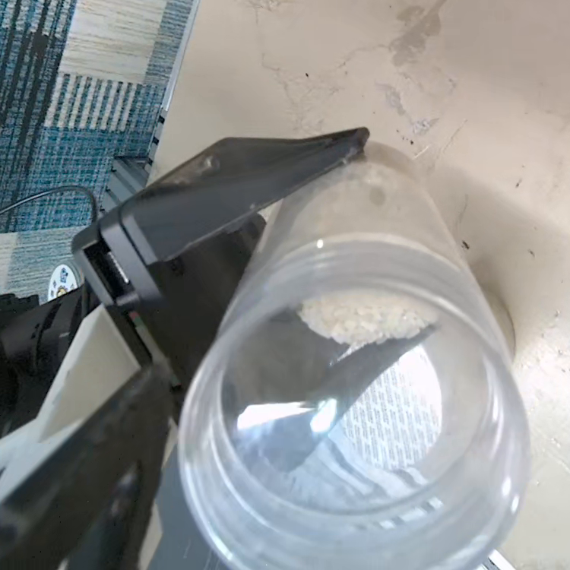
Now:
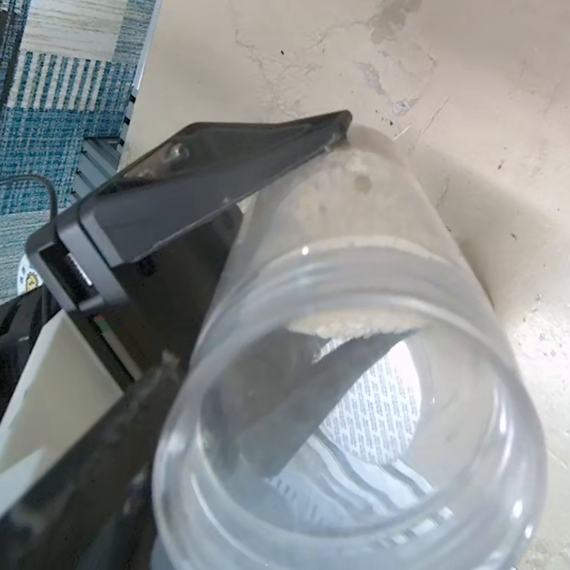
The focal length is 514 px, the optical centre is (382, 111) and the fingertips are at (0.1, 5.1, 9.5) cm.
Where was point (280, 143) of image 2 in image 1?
[302, 156]
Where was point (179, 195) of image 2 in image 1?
[210, 201]
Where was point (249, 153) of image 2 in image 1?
[274, 164]
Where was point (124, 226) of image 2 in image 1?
[159, 227]
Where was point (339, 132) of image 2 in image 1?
[356, 147]
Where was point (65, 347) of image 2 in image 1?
[102, 338]
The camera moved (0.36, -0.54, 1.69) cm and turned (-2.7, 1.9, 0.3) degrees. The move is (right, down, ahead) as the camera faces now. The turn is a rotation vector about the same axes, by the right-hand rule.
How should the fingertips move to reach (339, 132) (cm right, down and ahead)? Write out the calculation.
In image 1: (356, 147)
Lens distortion: small
Without the rotation = (356, 147) rotated by (2.7, -1.9, -0.3) degrees = (339, 123)
Parallax in y = 123 − 132 = -9 px, too small to triangulate
Depth ≈ 17.0 cm
Right of the camera = (x − centre x) × depth / focal length = (339 − 382) × 17.0 / 514 = -1.4 cm
Down from the camera = (y − centre y) × depth / focal length = (132 − 111) × 17.0 / 514 = 0.7 cm
From the fingertips = (right, down, depth) − fingertips = (-1.4, 0.7, 17.0) − (0.1, 5.1, 9.5) = (-1.5, -4.4, 7.5) cm
If I closed now, would that point be between the fingertips? no
